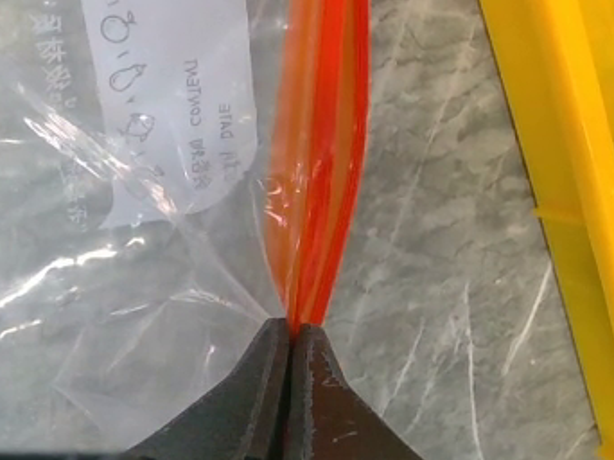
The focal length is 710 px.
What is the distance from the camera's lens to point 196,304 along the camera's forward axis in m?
0.264

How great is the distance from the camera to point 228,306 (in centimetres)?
26.8

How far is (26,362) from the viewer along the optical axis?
248 mm

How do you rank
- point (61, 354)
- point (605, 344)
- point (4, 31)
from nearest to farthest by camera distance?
point (4, 31), point (61, 354), point (605, 344)

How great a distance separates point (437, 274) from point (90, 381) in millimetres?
144

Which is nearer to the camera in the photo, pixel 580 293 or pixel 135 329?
pixel 135 329

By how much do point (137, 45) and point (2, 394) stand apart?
13.0cm

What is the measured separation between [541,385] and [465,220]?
0.091m

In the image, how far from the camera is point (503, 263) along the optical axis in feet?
0.994

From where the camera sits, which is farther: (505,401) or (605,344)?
(505,401)

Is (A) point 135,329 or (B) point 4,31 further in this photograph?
(A) point 135,329

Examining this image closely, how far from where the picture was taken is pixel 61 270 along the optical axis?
0.247 meters

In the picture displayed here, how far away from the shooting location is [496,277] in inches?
11.93

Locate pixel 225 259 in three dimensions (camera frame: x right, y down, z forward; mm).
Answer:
(-30, 11, 264)

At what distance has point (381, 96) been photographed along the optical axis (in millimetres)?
273

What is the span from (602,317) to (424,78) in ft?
0.397

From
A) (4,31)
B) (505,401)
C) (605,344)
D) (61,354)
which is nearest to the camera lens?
(4,31)

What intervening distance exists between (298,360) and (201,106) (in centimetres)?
15.4

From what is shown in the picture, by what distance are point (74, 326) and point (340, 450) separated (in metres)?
0.192

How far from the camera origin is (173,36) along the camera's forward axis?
246 millimetres

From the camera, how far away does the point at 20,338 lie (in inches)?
9.69

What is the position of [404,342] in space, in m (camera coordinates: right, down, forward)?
(0.041, 0.047, 0.294)

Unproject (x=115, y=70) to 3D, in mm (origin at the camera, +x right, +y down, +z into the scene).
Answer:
(-65, -54, 242)
